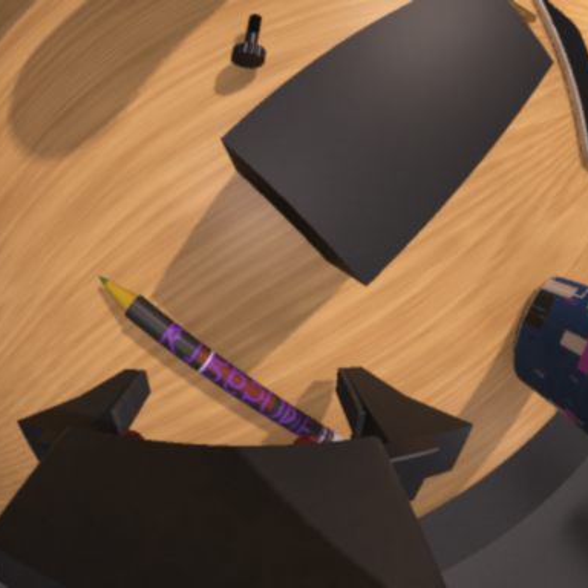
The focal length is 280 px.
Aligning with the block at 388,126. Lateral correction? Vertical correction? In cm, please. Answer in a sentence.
It needs 3.7 cm right and 8.1 cm up.
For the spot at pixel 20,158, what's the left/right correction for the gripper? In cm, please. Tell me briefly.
Probably 10.2 cm left.
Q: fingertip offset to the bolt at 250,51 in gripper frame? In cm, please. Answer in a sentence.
It needs 0.4 cm right, 11.8 cm up and 0.4 cm back.
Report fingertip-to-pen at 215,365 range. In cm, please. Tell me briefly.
approx 1.2 cm
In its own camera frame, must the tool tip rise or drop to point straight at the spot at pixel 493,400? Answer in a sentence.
Go down.
